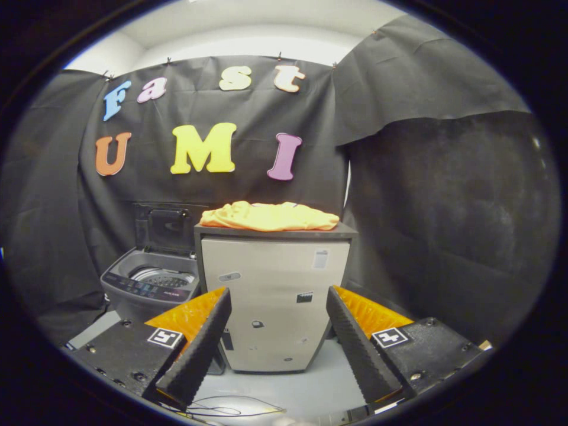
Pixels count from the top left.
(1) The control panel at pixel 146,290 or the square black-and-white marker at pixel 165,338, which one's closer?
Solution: the square black-and-white marker
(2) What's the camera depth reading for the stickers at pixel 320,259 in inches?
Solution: around 17.0 inches
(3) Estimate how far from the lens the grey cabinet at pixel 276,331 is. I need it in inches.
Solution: around 18.4 inches
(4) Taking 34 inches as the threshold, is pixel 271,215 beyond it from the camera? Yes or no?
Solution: no
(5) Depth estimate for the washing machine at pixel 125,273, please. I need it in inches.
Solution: around 20.5 inches
